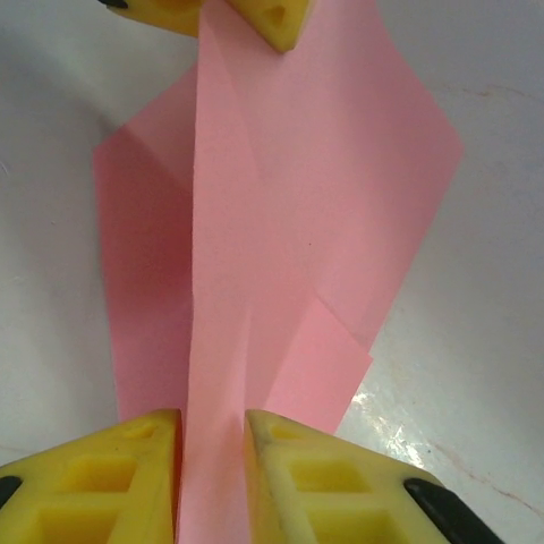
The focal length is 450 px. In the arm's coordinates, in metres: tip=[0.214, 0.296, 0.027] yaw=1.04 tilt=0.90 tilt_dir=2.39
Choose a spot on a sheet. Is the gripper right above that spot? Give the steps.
Sheet: at (302, 204)
Spot straight below the gripper: (208, 432)
Offset right in the picture ≈ 0.031 m
Offset up in the picture ≈ 0.067 m
Picture right, in the arm's axes = (cos(yaw), sin(yaw)) = (cos(1.04), sin(1.04)) = (0.506, 0.862)
Picture up, in the arm's axes = (-sin(yaw), cos(yaw)) = (-0.862, 0.506)
Move = offset right * picture right + offset up * picture up = 0.031 * (0.506, 0.862) + 0.067 * (-0.862, 0.506) = (-0.042, 0.061) m
Target = tip + move = (0.214, 0.296) + (-0.042, 0.061) = (0.172, 0.357) m
Length of the move = sqrt((-0.042)^2 + 0.061^2) = 0.074 m
Lined up (within 0.02 m)? 0.074 >= 0.02, so no
